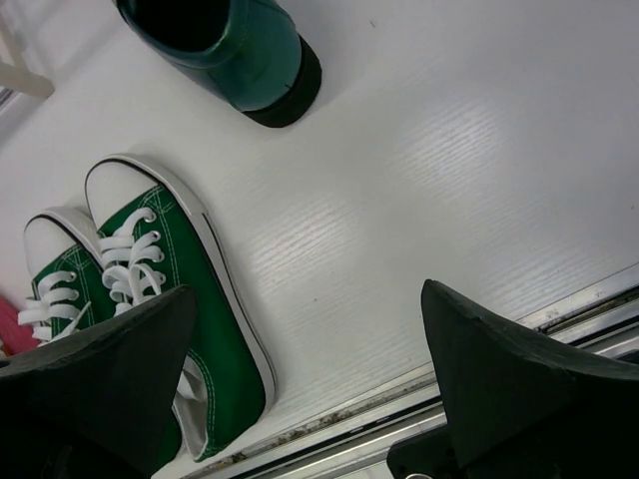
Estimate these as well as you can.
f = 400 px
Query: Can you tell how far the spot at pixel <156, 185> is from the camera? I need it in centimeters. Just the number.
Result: 32.6
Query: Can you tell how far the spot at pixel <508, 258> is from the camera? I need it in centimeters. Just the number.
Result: 27.8
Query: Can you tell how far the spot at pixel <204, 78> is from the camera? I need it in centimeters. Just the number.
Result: 24.9
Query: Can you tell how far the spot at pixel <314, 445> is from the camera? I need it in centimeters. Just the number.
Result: 34.2
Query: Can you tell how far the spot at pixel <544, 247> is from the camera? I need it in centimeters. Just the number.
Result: 27.1
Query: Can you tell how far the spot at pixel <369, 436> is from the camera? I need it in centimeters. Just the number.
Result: 32.1
